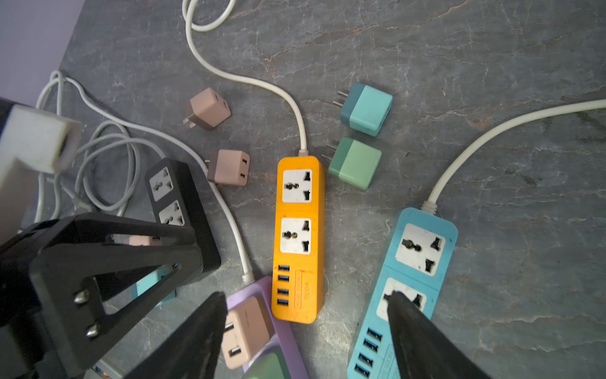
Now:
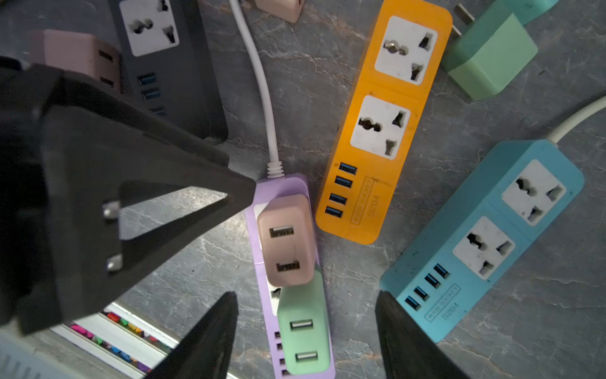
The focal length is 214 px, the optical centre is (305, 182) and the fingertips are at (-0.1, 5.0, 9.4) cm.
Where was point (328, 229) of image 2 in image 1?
[281, 317]
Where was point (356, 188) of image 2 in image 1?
[292, 280]
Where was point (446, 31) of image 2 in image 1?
[316, 166]
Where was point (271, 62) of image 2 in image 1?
[238, 210]
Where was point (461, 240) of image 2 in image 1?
[379, 302]
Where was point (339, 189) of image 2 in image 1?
[282, 284]
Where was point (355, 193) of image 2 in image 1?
[292, 284]
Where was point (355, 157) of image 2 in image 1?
[286, 259]
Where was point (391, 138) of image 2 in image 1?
[304, 240]
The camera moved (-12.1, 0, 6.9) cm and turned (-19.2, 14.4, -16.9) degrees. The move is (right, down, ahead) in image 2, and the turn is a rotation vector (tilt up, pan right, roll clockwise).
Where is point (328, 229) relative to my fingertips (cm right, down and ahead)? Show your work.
Match in image 1: (281, 317)
Lens distortion: small
With the camera's turn undone = (281, 317) rotated by (19.2, -14.4, 16.9) degrees = (204, 219)
Parallax in x = 204 - 328 = -124 px
Pixels from centre = 204 - 305 = -101 px
Depth = (focal length * move right - pixels from centre * move ahead) / parallax = (214 * (-12.1) - (-101) * 6.9) / (-124) = (-2589.4 - (-696.9)) / (-124) = -1892.5 / (-124) = 15.3 cm
Right of the camera: about 1.6 cm
Down from the camera: about 3.1 cm
From the fingertips = (right, down, depth) - fingertips = (1.6, 3.1, 15.3) - (-0.1, 5.0, 9.4) = (1.7, -1.9, 5.9) cm
Between the fingers? no
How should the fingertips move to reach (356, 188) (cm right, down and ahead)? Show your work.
Match in image 1: (292, 280)
Lens distortion: small
With the camera's turn undone = (292, 280) rotated by (19.2, -14.4, 16.9) degrees = (222, 191)
Parallax in x = 222 - 356 = -134 px
Pixels from centre = 222 - 305 = -83 px
Depth = (focal length * move right - pixels from centre * move ahead) / parallax = (214 * (-12.1) - (-83) * 6.9) / (-134) = (-2589.4 - (-572.7)) / (-134) = -2016.7 / (-134) = 15.1 cm
Right of the camera = (x - centre x) * depth / focal length = (356 - 305) * 15.1 / 214 = 3.6 cm
Down from the camera = (y - centre y) * depth / focal length = (188 - 182) * 15.1 / 214 = 0.4 cm
From the fingertips = (right, down, depth) - fingertips = (3.6, 0.4, 15.1) - (-0.1, 5.0, 9.4) = (3.7, -4.6, 5.7) cm
Between the fingers? no
